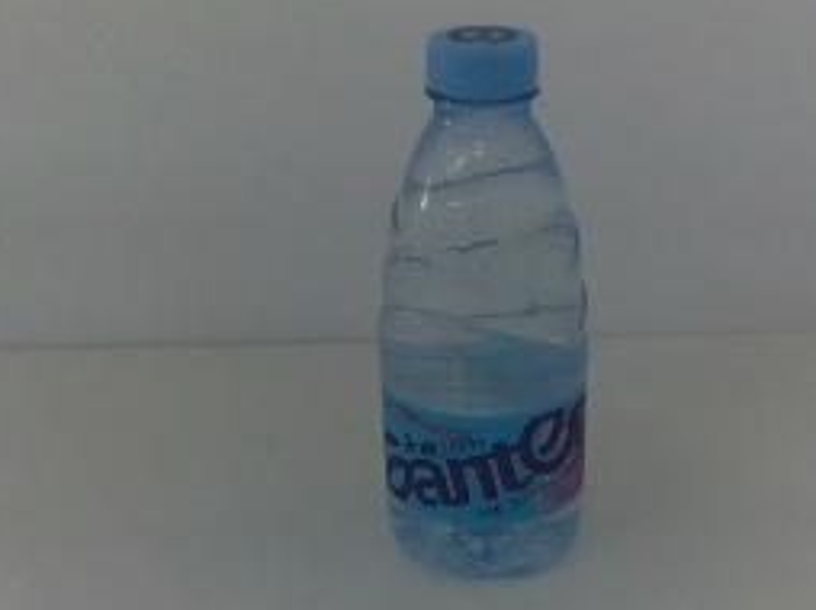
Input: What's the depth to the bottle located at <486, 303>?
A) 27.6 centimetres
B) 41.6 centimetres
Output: B)
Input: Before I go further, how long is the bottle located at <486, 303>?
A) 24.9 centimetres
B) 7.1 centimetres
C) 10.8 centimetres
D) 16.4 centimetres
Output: D)
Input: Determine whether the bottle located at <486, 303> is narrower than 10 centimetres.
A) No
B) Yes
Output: B)
